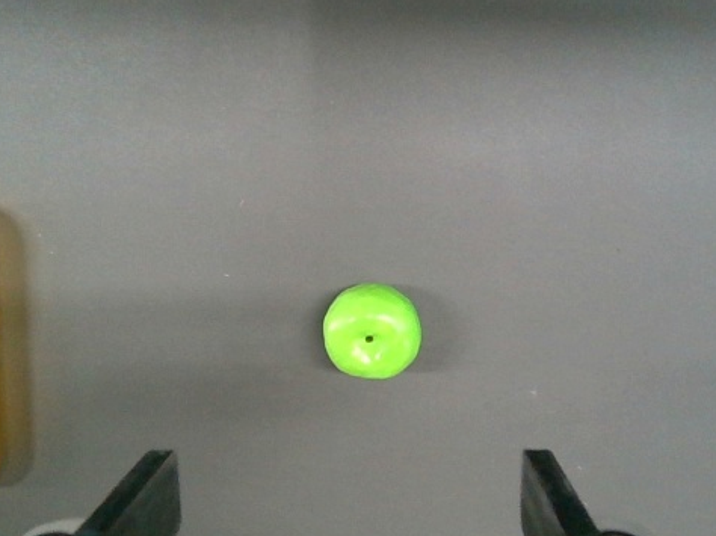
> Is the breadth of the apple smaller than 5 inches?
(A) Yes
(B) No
A
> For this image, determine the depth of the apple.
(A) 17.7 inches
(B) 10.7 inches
A
